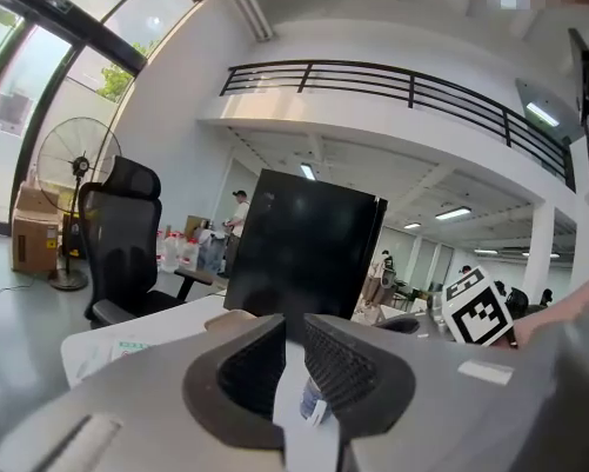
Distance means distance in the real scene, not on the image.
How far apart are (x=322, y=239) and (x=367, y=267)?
0.469ft

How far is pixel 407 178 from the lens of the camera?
275.0 centimetres

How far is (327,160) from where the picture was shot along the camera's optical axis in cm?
330.3

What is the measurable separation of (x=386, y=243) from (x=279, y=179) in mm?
4858

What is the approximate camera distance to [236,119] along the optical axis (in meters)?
2.211

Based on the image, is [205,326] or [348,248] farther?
[348,248]

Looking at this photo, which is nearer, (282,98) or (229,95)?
(282,98)

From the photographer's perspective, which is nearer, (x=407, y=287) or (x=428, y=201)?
(x=428, y=201)

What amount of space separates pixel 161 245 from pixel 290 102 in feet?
8.279

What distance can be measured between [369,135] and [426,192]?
6.605ft

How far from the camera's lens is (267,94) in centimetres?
205.3

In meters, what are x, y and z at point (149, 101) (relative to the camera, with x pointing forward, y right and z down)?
(1.589, -1.929, -1.770)

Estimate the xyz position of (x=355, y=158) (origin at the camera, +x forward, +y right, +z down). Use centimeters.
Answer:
(285.3, 107.5, -135.3)

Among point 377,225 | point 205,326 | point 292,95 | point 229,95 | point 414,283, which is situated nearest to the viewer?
point 205,326

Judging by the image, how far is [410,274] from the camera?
4383mm

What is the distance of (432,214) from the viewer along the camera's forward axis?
3.567 metres

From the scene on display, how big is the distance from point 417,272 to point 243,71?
20.452 ft

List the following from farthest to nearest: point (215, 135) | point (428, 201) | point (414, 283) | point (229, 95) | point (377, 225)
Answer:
point (414, 283), point (428, 201), point (215, 135), point (229, 95), point (377, 225)

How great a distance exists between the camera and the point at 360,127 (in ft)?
5.606

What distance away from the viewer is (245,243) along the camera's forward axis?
0.509m

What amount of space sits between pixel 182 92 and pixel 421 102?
3377 mm

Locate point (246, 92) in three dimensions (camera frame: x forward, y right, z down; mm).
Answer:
(2372, -795, -2371)

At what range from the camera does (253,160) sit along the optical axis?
13.771 ft
